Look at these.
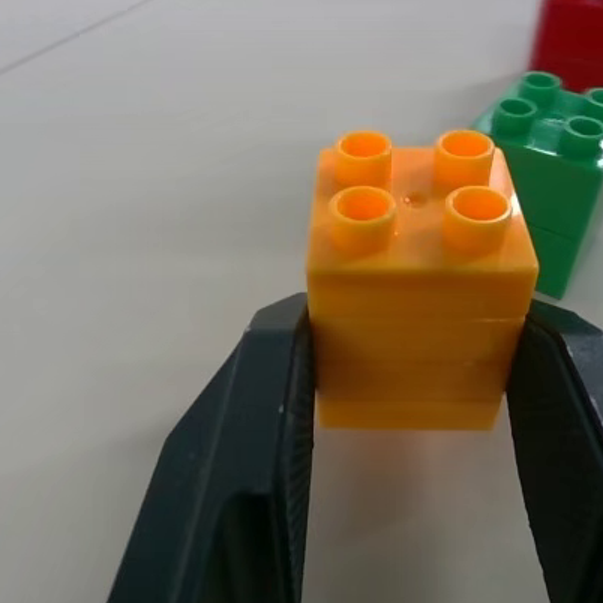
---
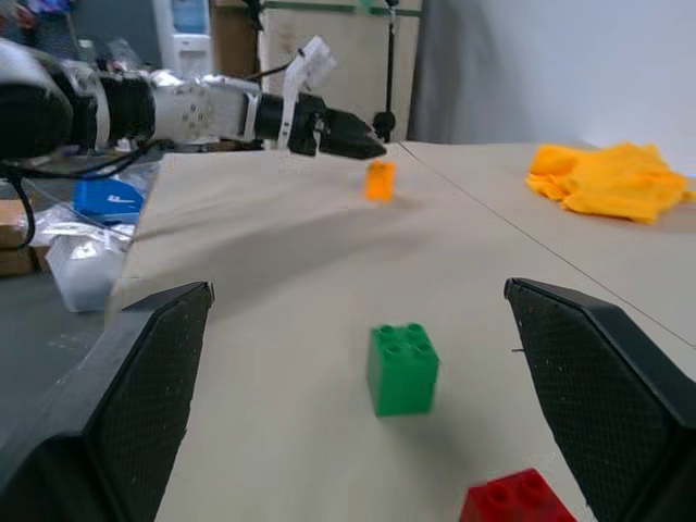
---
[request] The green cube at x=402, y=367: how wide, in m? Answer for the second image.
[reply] About 0.042 m.
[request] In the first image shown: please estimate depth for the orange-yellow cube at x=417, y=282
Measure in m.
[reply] Depth: 0.082 m.
